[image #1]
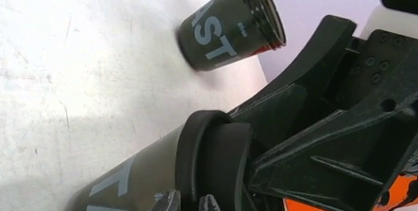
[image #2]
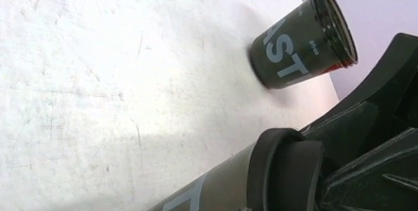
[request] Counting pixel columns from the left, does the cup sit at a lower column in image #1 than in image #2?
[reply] Yes
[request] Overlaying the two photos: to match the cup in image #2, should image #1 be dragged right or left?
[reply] Right
